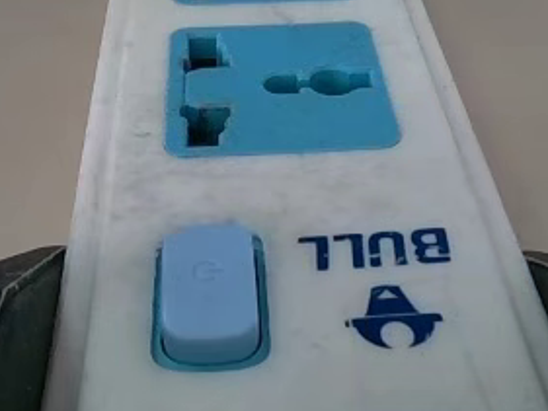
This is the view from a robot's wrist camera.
**Question:** Looking at this photo, what's the depth of pixel (467, 242) (centimetres)?
**Answer:** 9.0 cm

**Question:** I'd like the distance from the camera to pixel (379, 298). (in centimetres)
**Answer:** 8.4 cm

**Question:** So how far away from us is pixel (287, 174) in this picture (centimetres)?
**Answer:** 9.7 cm

**Question:** does the camera sit more than 10 cm from pixel (63, 374)
**Answer:** no

**Question:** Quick one: pixel (295, 355) or pixel (106, 94), which is farther out from the camera?
**Answer:** pixel (106, 94)

**Question:** Please compute the straight-line distance between pixel (379, 298) and pixel (63, 374). (in centimetres)
**Answer:** 3.4 cm

**Question:** Along the viewing direction, how far away is pixel (170, 363) (centimetres)?
**Answer:** 7.8 cm

**Question:** If you measured straight from pixel (170, 363) to pixel (106, 94) with a ruler, what would you get (centimetres)?
**Answer:** 5.0 cm

